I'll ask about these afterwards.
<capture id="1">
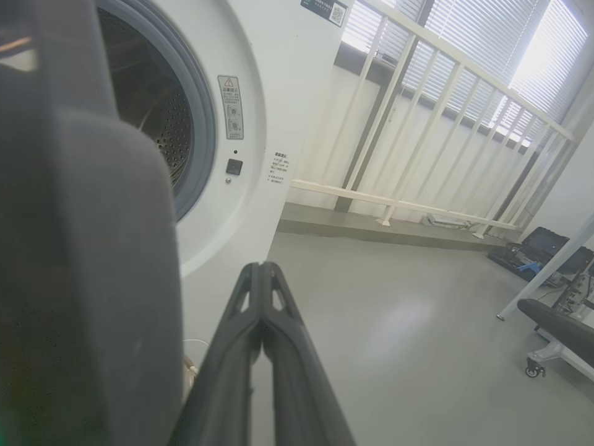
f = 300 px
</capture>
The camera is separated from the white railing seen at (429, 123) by 5.7 ft.
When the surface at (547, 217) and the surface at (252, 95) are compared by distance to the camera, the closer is the surface at (252, 95).
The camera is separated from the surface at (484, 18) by 5.5 ft.
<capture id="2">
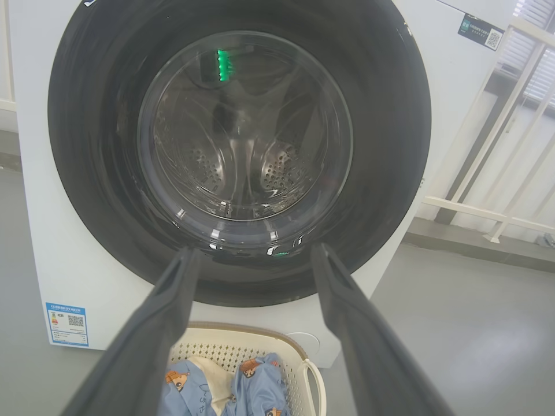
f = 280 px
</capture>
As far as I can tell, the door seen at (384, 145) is 1.3 ft from the camera.
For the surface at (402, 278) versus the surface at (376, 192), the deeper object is the surface at (402, 278).
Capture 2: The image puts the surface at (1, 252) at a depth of 2.3 ft.
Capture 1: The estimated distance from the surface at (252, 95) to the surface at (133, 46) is 0.5 ft.
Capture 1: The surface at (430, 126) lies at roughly 5.7 ft from the camera.
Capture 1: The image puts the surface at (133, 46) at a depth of 1.1 ft.
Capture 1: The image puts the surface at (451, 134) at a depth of 6.0 ft.
